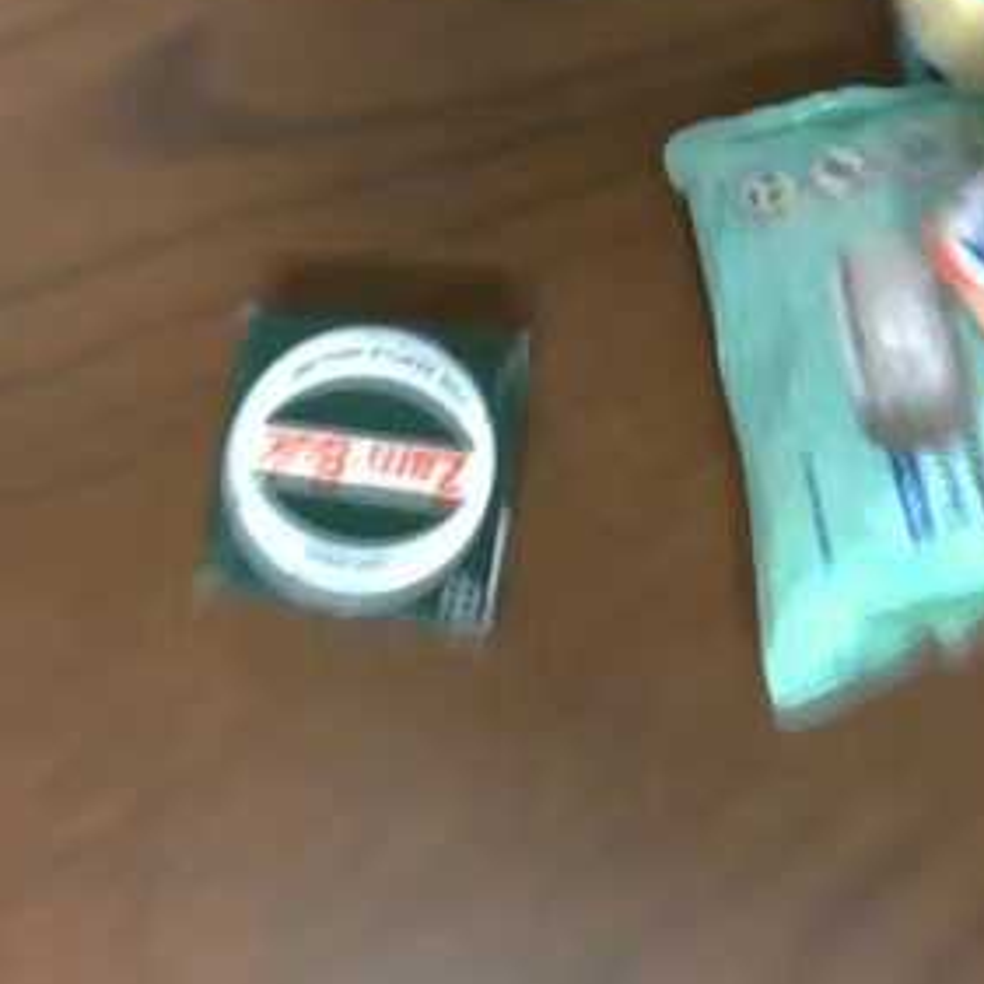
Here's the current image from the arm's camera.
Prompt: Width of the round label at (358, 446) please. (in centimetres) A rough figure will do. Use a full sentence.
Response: The round label at (358, 446) is approximately 6 centimeters in width.

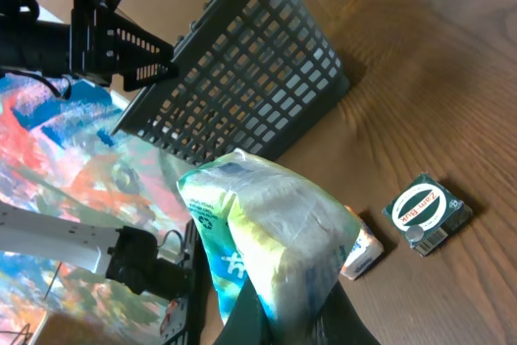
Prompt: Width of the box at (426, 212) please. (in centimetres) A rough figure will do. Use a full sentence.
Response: The box at (426, 212) is approximately 6 centimeters in width.

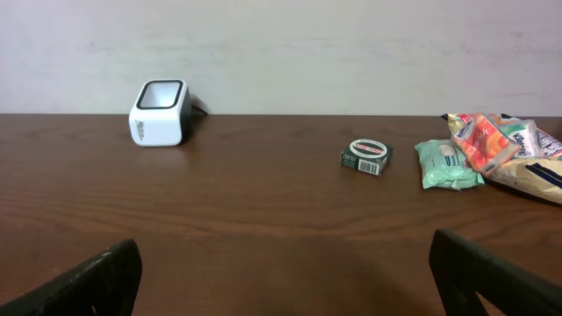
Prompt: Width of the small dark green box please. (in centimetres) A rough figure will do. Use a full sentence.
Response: The small dark green box is approximately 7 centimeters in width.

